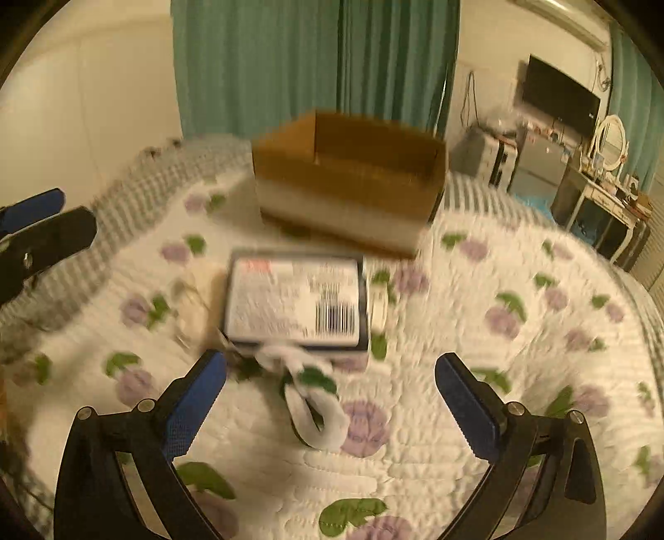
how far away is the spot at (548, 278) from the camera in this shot About 269 millimetres.
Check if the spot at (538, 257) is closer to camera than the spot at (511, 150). Yes.
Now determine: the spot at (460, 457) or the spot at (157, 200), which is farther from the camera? The spot at (157, 200).
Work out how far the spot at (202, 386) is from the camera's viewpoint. About 82 millimetres.
